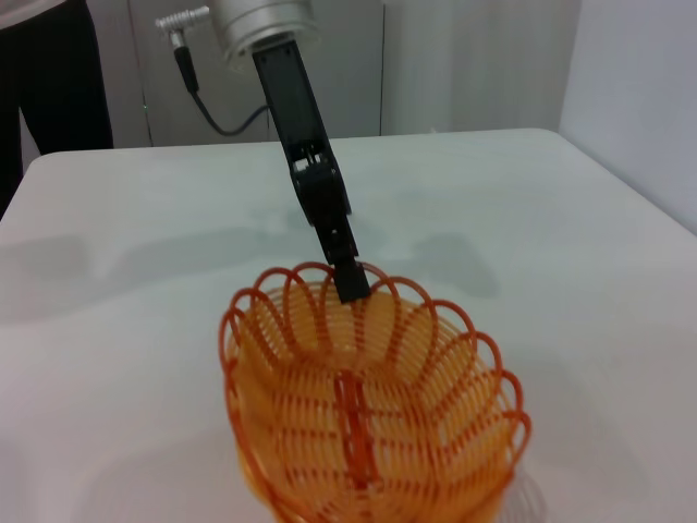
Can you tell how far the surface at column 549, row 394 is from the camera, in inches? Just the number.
16.5

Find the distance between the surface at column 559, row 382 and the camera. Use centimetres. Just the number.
43.1

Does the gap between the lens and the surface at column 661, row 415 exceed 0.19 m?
Yes

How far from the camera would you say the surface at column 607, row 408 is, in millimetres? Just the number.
413

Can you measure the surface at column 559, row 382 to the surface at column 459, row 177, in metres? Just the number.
0.316

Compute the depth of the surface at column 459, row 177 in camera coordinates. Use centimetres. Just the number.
69.7

